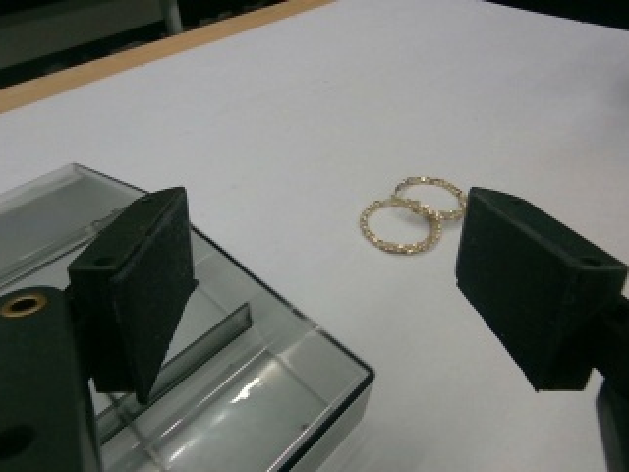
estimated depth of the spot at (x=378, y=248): 231mm
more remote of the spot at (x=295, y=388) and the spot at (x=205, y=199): the spot at (x=205, y=199)
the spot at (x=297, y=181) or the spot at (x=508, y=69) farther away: the spot at (x=508, y=69)
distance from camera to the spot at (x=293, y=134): 313mm
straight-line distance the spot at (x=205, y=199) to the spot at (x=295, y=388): 135mm
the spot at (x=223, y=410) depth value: 167mm
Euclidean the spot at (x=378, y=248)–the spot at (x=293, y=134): 126mm
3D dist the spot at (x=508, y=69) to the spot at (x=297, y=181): 247mm
